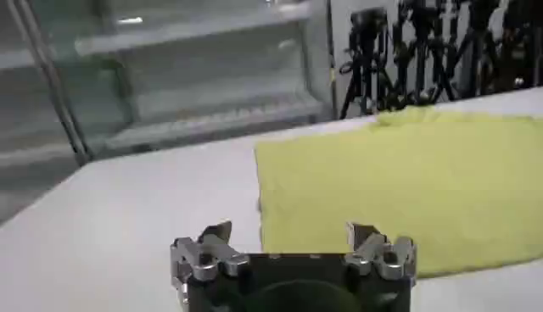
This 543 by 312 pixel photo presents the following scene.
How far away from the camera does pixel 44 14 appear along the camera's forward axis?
36.44 inches

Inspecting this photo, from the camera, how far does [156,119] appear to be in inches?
52.02

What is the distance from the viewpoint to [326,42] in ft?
3.214

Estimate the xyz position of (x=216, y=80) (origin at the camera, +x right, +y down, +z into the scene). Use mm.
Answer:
(-283, -406, 1426)

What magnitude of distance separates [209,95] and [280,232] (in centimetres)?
123.6

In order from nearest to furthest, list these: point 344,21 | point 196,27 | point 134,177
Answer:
point 134,177
point 196,27
point 344,21

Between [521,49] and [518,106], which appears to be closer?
[518,106]

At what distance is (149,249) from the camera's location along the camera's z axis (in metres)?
0.342

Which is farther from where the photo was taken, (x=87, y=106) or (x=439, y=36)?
(x=439, y=36)

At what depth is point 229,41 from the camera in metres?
1.368

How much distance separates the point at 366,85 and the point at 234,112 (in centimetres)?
59.3

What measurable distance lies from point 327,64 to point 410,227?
823mm

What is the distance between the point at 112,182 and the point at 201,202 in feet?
0.784

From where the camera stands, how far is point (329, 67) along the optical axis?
1.000m

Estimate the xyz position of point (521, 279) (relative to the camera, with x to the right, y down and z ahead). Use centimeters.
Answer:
(20.7, 10.0, 23.2)

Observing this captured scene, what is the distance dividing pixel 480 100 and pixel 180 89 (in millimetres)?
1247

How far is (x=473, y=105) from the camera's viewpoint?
2.159ft

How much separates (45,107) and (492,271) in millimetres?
1621

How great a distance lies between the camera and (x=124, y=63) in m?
1.354

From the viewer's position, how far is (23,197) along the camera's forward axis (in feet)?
4.754

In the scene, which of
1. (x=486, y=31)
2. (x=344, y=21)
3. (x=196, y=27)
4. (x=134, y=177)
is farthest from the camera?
(x=344, y=21)

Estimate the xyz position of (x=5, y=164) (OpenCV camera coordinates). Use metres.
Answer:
(-1.050, 0.020, 1.095)

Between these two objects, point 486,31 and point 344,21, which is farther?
point 344,21
